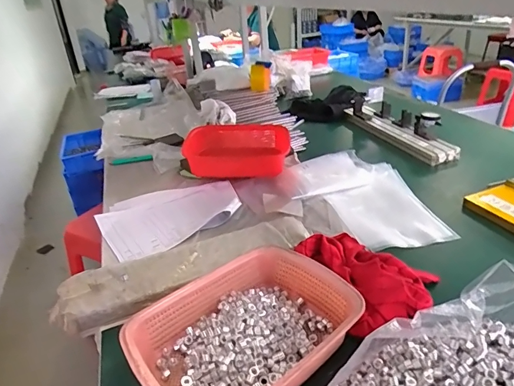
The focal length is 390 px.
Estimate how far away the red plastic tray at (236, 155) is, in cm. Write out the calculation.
Edges: (181, 151), (290, 148)
Physical size ≈ 32.3 cm
Apparent size = √((290 - 181)² + (151 - 148)²) = 109 px
Depth = focal length · physical size / apparent size = 390 · 32.3 / 109 = 115.6 cm
